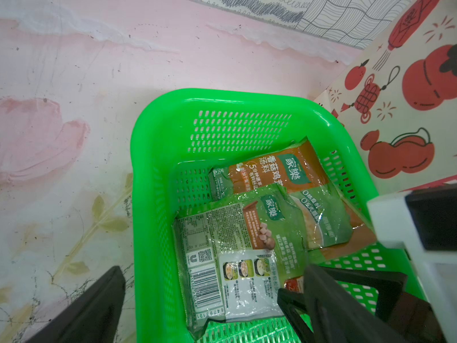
The real width of the small barcode tag near (x=205, y=285) is roughly 0.029 metres.
Looking through the camera, the packet near (x=241, y=236) is about 0.217 metres away.
The real-world width of the packet near (x=241, y=236) is close to 0.141 metres.
